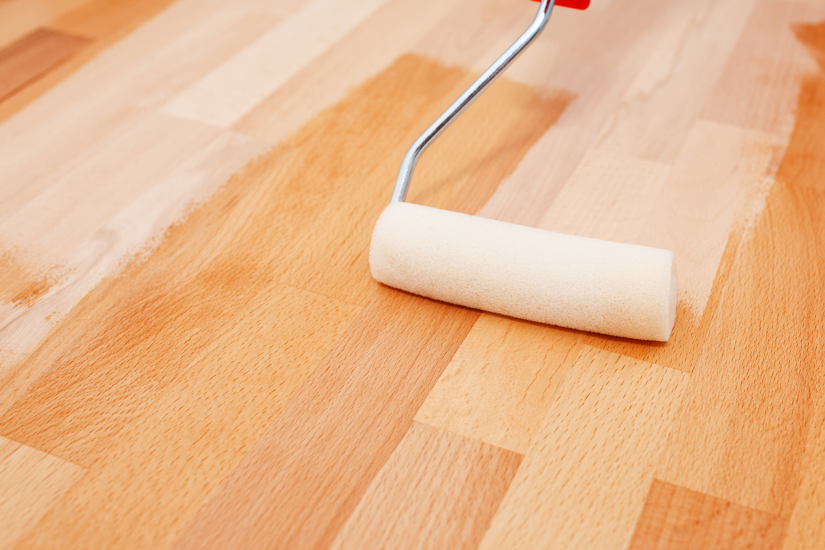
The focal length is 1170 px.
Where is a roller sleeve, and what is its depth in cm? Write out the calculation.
Location: (526, 272)
Edges: (372, 240), (674, 302)
Span in the image = √((674 - 372)² + (302 - 240)²) = 308 px
True span ≈ 10.7 cm
Depth = focal length · true span / span in the image = 1170 · 10.7 / 308 = 40.6 cm
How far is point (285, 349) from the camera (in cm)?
41.0
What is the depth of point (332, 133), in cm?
52.3
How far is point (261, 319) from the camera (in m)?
0.422
